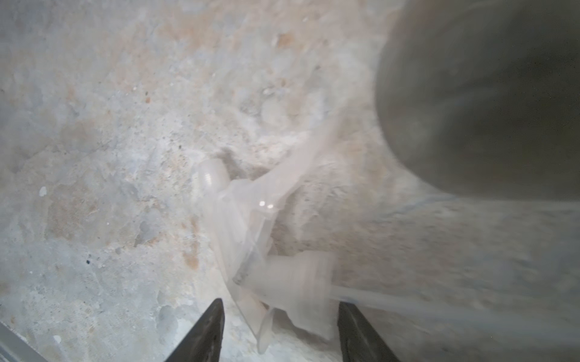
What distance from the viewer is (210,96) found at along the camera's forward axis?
0.370 feet

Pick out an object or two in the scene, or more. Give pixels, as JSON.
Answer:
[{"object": "translucent nozzle", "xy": [282, 278]}]

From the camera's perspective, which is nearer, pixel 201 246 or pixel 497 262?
pixel 497 262

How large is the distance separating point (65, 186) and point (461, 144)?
0.792ft

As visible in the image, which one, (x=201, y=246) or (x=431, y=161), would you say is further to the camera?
(x=201, y=246)

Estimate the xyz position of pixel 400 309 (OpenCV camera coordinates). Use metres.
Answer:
(0.056, 0.051, 0.094)

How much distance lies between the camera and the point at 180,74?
0.384ft

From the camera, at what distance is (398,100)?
0.289 feet

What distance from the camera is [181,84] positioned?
0.117m

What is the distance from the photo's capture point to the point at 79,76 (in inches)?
5.42

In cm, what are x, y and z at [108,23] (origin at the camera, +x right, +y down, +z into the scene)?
(-10.8, -10.0, 12.8)

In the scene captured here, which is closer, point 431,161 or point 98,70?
point 431,161

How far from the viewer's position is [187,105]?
0.384 feet

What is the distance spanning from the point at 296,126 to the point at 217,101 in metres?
0.047

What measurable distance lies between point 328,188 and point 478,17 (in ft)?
0.274

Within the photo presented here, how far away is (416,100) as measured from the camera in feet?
0.283

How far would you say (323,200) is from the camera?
100mm

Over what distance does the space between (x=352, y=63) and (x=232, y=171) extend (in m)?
0.076
